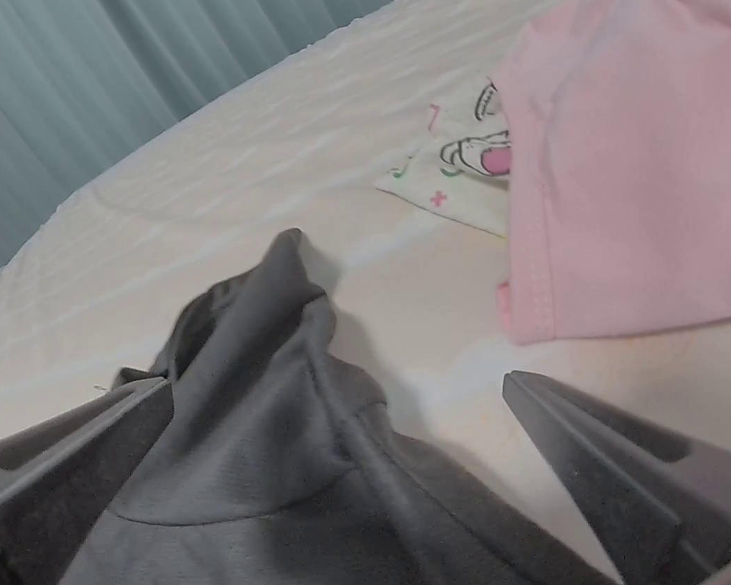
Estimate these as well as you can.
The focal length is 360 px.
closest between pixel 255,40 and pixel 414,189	Pixel 414,189
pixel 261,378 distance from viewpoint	12 centimeters
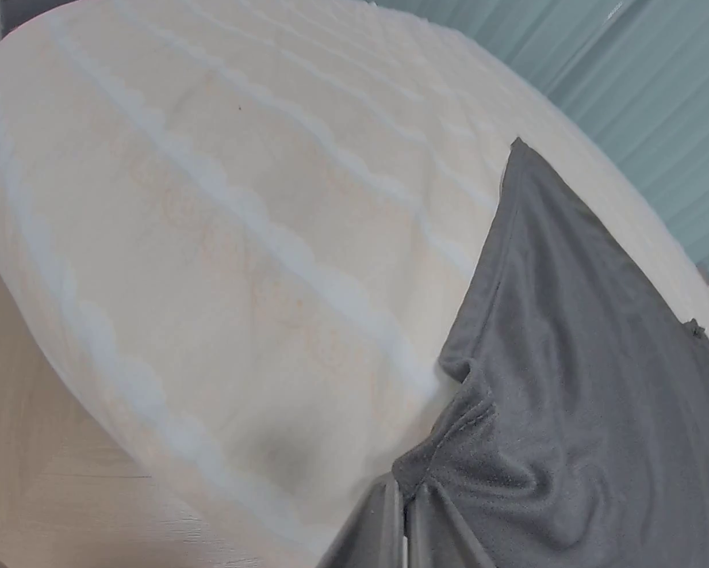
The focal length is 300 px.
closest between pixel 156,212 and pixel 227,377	Pixel 227,377
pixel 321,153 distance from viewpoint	17 centimeters
